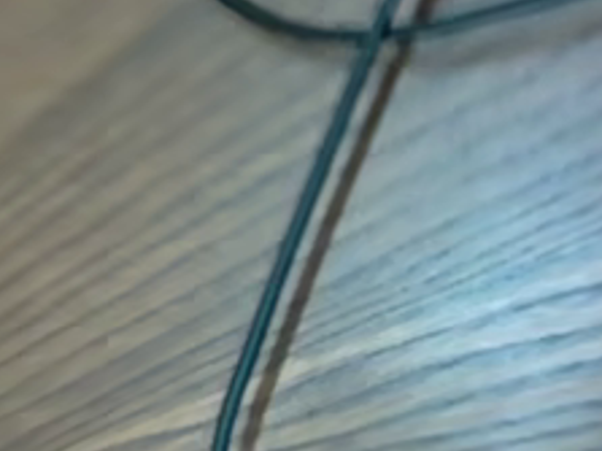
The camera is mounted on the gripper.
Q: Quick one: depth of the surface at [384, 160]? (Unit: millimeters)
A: 254 mm.
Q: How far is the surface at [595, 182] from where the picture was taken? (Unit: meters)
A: 0.239 m.
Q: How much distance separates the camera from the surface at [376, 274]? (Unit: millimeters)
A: 250 mm.
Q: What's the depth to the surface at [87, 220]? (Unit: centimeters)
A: 27.7 cm.
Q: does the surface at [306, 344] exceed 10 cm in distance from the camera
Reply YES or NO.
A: YES.
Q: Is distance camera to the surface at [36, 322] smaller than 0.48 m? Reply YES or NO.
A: YES.
